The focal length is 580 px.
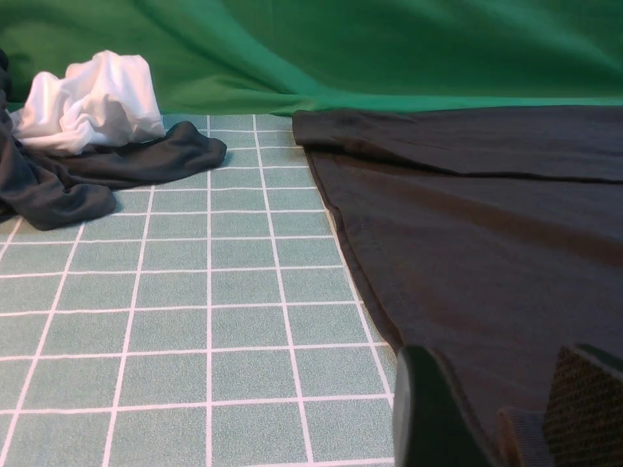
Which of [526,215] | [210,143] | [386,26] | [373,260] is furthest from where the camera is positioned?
[386,26]

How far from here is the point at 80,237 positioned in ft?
1.378

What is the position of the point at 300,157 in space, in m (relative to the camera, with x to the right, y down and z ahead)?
(-0.011, -0.072, 0.555)

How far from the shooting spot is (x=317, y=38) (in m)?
0.623

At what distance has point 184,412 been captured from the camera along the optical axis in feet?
0.970

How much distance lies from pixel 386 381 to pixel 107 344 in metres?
0.160

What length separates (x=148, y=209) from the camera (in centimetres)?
45.8

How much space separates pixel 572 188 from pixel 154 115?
37.0 cm

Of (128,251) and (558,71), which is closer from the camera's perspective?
(128,251)

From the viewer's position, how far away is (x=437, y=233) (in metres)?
0.457

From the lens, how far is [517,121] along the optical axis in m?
0.646

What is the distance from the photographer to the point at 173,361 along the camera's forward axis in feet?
1.064

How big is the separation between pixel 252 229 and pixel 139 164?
4.90 inches

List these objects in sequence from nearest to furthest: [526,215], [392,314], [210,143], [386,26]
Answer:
[392,314] < [526,215] < [210,143] < [386,26]

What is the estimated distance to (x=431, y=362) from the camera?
0.342 ft

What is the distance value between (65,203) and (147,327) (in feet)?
0.442

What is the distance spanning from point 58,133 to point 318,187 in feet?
0.751

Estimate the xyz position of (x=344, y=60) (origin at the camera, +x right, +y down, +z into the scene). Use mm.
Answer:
(35, -186, 638)

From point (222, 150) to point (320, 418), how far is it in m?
0.302

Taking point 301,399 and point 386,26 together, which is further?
point 386,26

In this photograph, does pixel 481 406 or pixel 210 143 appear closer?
pixel 481 406

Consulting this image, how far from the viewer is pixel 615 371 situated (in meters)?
0.102

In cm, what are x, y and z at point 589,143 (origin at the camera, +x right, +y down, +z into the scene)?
(27.6, -8.9, 60.7)
